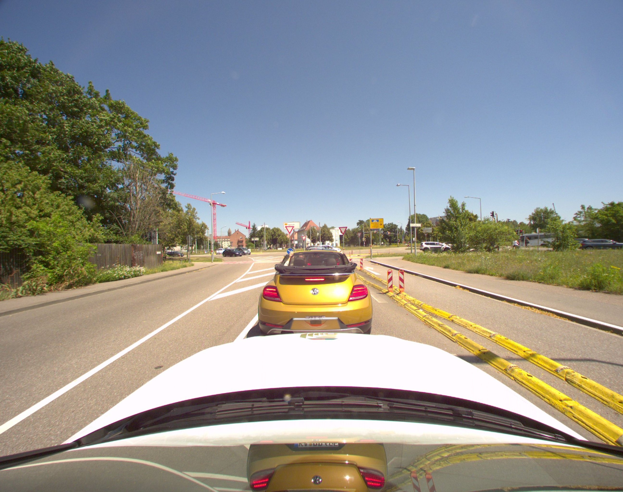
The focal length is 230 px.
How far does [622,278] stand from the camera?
644cm

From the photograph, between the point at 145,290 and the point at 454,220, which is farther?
the point at 454,220

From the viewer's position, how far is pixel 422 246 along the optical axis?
36.1 meters

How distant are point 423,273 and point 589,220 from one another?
60.2 meters

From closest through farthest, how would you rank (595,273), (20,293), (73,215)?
1. (595,273)
2. (20,293)
3. (73,215)

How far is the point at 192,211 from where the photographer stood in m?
36.3

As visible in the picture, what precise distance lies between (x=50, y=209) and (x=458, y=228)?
1151 inches

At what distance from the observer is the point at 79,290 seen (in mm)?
9592

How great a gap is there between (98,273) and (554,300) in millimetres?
17906

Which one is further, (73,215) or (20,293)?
(73,215)

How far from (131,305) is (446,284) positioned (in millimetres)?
10578

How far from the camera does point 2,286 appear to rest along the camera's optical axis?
8.25 metres

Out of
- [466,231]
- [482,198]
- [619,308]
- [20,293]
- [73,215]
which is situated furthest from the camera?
[482,198]

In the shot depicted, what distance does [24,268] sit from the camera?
29.8 feet

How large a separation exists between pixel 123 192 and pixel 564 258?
2867cm

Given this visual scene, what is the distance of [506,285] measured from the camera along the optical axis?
752 centimetres

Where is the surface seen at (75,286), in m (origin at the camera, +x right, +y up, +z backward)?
(-10.54, -1.84, -10.23)

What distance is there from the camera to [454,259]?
1550 centimetres

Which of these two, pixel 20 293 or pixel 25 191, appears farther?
pixel 25 191

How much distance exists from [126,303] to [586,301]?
12293mm

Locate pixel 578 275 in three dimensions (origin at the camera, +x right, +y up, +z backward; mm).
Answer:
(8462, -987, -7511)

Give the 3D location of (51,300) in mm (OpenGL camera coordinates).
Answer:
(-8829, -1840, -7775)

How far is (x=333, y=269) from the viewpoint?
3.74 metres
